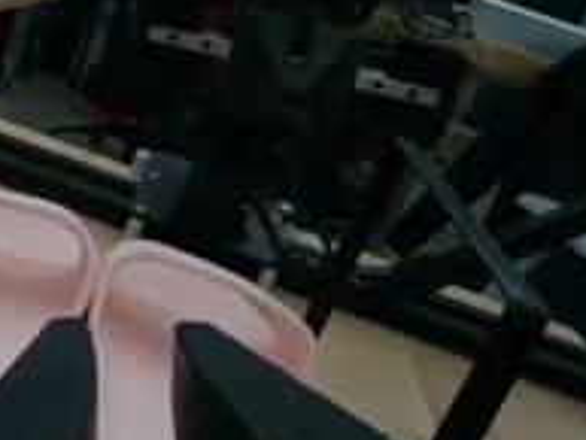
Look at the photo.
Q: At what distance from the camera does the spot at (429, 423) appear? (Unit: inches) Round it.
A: 26
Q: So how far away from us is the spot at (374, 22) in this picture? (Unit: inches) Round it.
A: 24
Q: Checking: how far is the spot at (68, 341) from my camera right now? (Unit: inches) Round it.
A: 4
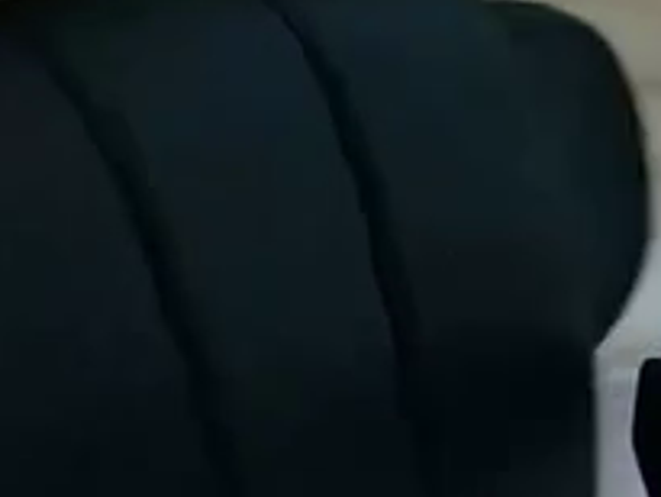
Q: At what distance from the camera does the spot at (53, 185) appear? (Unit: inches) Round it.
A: 3
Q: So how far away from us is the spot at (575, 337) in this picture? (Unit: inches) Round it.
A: 5
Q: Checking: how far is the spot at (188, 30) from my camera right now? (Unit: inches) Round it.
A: 4
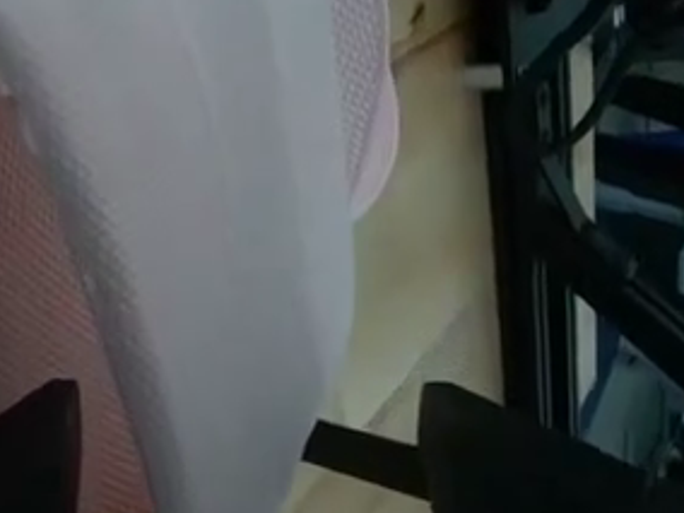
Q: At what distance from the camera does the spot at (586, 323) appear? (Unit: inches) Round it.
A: 22
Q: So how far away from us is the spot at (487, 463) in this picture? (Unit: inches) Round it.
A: 4
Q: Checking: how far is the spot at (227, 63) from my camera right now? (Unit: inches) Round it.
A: 3
